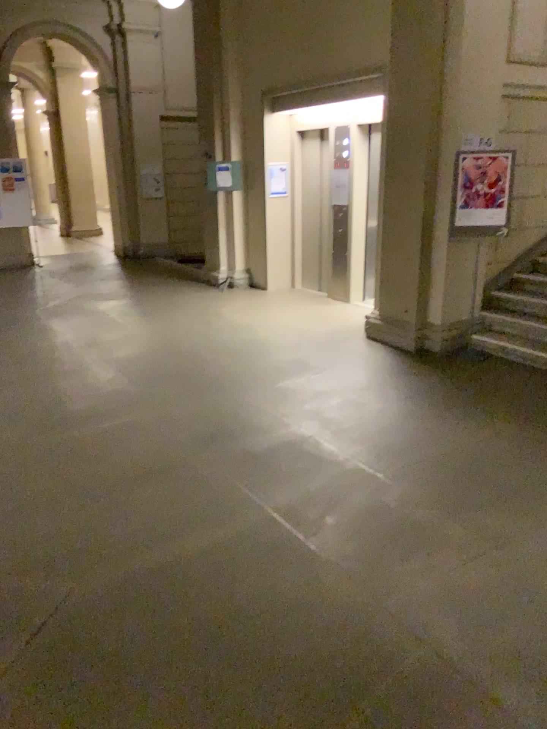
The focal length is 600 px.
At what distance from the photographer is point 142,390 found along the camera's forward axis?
16.1ft

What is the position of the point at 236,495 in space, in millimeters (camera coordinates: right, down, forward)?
(-198, 766, 3326)

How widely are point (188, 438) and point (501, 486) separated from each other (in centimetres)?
197

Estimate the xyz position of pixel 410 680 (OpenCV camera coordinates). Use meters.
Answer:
(0.48, 1.13, 2.11)

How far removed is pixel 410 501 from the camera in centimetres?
325

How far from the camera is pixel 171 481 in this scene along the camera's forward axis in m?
3.49

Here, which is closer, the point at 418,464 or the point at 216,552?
the point at 216,552

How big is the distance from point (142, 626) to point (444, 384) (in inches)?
132

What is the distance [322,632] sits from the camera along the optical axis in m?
2.32

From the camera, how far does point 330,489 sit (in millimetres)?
3371

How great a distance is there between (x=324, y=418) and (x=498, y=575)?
1.86 m

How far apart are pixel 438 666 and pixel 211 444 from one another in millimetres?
2122

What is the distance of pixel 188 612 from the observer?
8.02 feet

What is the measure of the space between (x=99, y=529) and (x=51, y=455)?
99cm

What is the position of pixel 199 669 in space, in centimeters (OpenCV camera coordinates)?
(-26, 112, 217)

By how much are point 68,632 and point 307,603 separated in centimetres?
95

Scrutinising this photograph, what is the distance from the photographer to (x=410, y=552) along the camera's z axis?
2811mm

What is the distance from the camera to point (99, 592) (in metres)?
2.57

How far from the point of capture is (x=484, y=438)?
3.99 m
